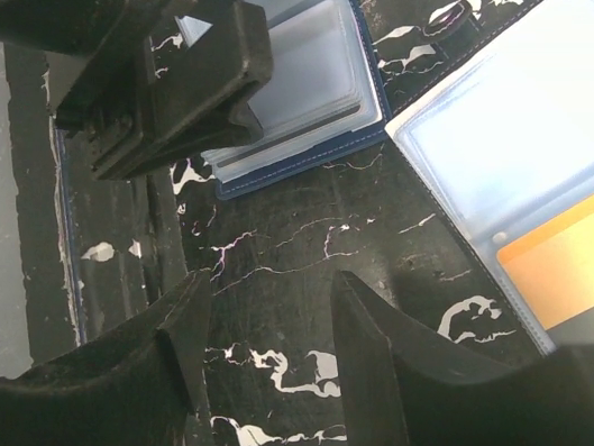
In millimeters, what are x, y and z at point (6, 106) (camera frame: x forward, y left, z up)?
(386, 240, 96)

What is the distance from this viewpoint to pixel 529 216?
198mm

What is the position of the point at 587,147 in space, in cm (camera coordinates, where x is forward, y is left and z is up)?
(19.1, -11.2, 2.9)

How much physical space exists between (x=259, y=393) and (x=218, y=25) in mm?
193

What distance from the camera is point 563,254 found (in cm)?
18.9

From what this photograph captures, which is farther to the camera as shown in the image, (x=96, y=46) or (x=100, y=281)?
(x=100, y=281)

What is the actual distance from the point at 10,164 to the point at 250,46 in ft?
1.08

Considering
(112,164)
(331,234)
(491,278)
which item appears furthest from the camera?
(331,234)

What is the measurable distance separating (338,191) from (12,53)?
31.6cm

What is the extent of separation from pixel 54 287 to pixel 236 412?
17.0 centimetres

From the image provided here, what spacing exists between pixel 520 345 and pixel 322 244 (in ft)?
0.33

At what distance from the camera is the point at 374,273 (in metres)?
0.24

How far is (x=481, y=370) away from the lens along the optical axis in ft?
0.24

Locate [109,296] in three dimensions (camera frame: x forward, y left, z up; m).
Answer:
(0.320, 0.126, -0.049)

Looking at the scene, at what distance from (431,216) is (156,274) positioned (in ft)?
0.57

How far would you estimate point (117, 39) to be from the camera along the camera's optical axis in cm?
13.5

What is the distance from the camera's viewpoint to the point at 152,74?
0.17m

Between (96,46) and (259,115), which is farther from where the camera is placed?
(259,115)

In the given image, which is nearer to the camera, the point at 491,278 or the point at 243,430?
the point at 491,278

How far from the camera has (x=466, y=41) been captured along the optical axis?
0.736 ft

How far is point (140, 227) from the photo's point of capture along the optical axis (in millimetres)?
314

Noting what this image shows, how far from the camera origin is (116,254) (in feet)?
1.05

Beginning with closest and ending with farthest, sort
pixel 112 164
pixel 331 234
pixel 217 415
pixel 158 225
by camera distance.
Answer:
pixel 112 164 → pixel 331 234 → pixel 217 415 → pixel 158 225
